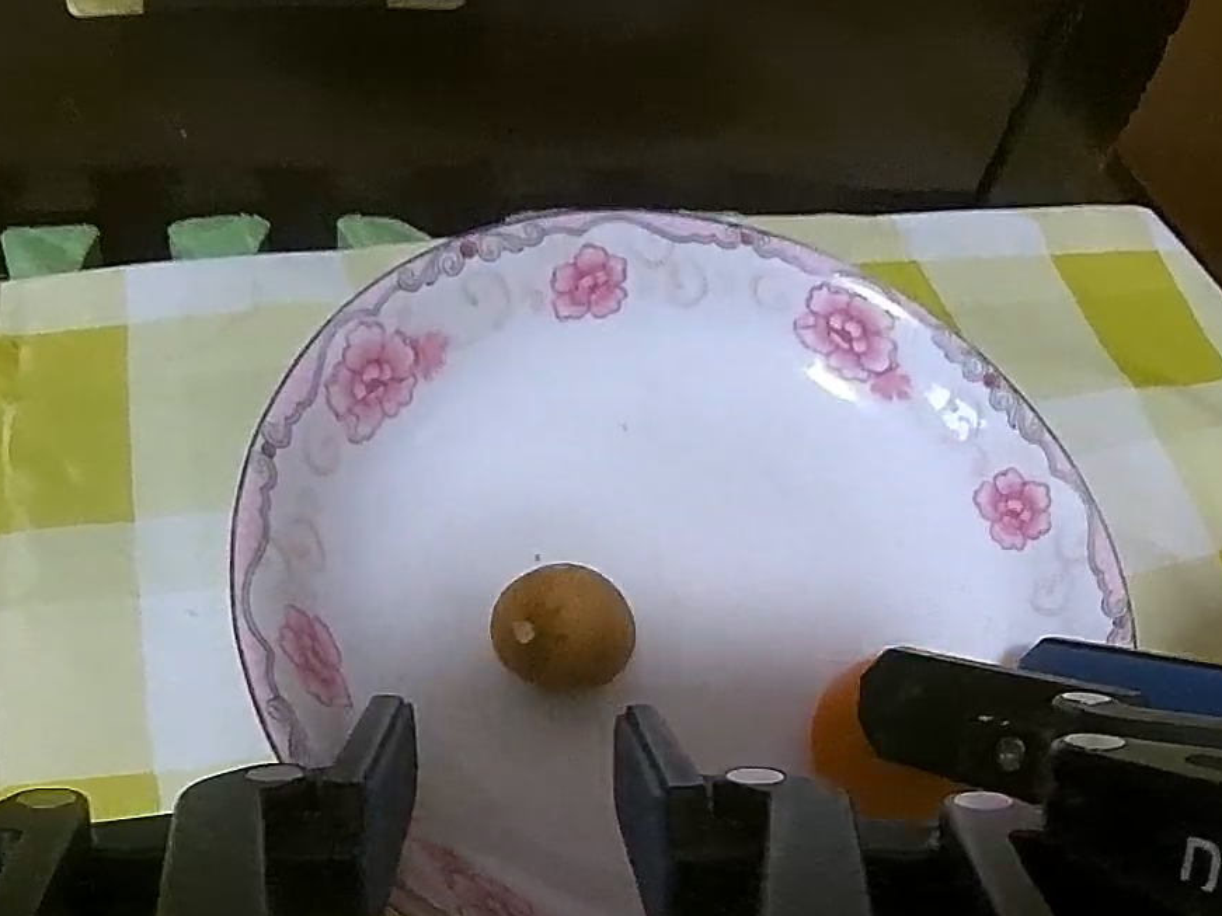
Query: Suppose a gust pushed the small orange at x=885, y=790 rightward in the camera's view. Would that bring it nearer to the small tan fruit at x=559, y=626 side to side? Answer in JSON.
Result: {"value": "no"}
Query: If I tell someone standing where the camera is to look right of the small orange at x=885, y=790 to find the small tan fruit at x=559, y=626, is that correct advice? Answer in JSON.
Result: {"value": "no"}
